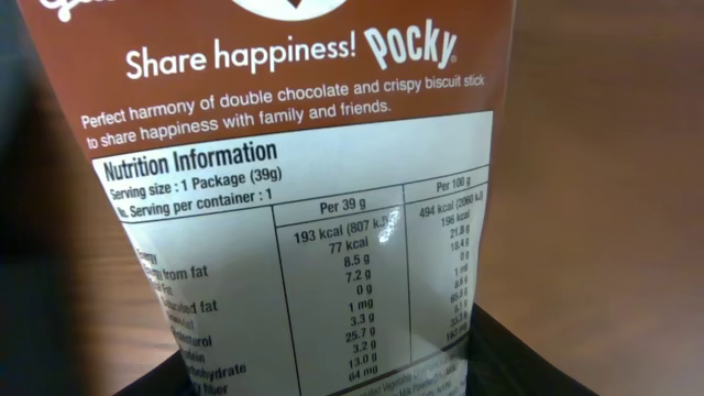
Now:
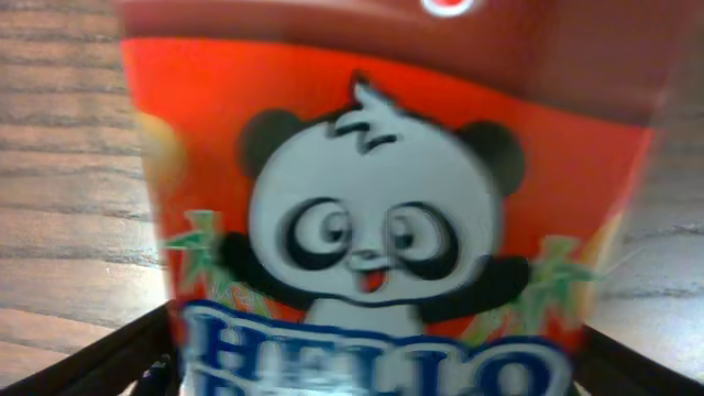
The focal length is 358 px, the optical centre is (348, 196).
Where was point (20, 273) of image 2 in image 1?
[148, 311]
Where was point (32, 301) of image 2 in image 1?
[149, 324]
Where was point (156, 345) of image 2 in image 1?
on the gripper
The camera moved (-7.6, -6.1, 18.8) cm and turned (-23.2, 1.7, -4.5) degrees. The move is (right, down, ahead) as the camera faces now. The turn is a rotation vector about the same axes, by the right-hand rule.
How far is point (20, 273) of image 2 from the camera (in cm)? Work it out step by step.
In image 1: (148, 311)
Lens distortion: small
Corrected for the turn = (148, 311) rotated by (23.2, -1.7, 4.5) degrees = (139, 147)
Parallax in y = 147 - 273 = -126 px
Pixels from centre = 147 - 196 = -49 px
Depth = (focal length * move down - pixels from centre * move ahead) / parallax = (358 * (-6.1) - (-49) * 18.8) / (-126) = (-2183.8 - (-921.2)) / (-126) = -1262.6 / (-126) = 10.0 cm
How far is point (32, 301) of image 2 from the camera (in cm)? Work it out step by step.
In image 1: (149, 324)
Lens distortion: small
Corrected for the turn = (149, 324) rotated by (23.2, -1.7, 4.5) degrees = (142, 159)
Parallax in y = 159 - 301 = -142 px
Pixels from centre = 159 - 196 = -37 px
Depth = (focal length * move down - pixels from centre * move ahead) / parallax = (358 * (-6.1) - (-37) * 18.8) / (-142) = (-2183.8 - (-695.6)) / (-142) = -1488.2 / (-142) = 10.5 cm
